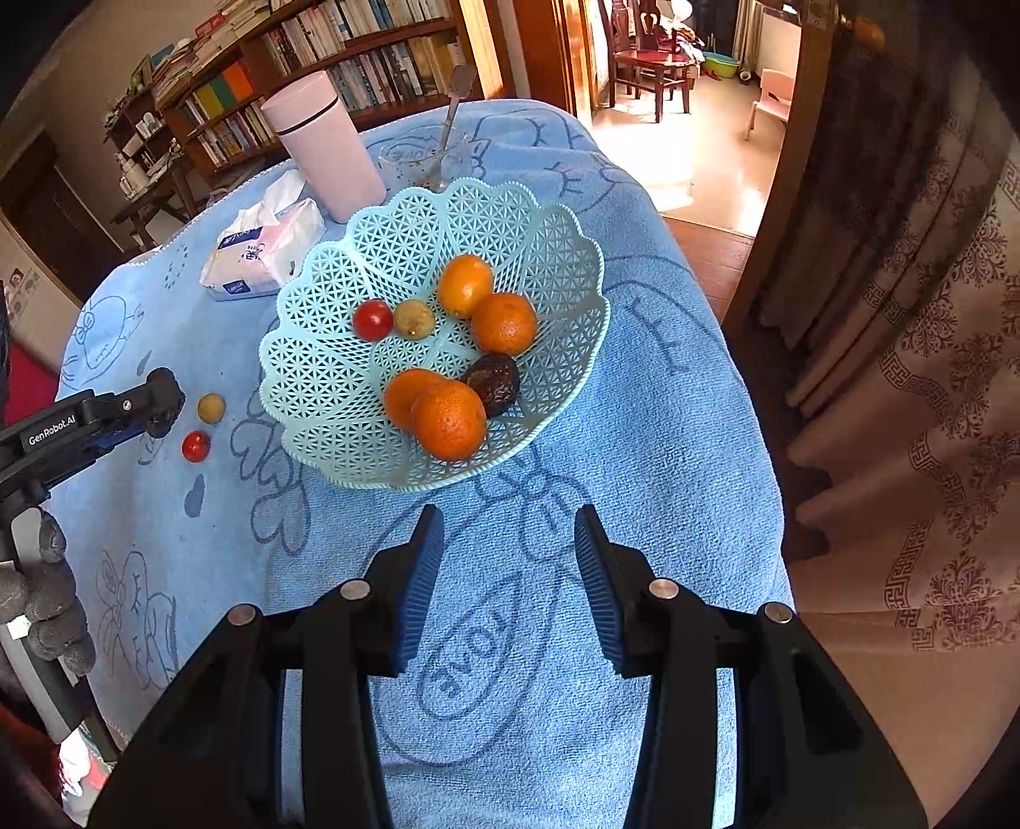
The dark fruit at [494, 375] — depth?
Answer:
About 20.5 cm
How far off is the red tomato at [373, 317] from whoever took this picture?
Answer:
About 24.7 cm
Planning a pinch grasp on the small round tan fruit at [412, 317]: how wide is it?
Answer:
About 2.7 cm
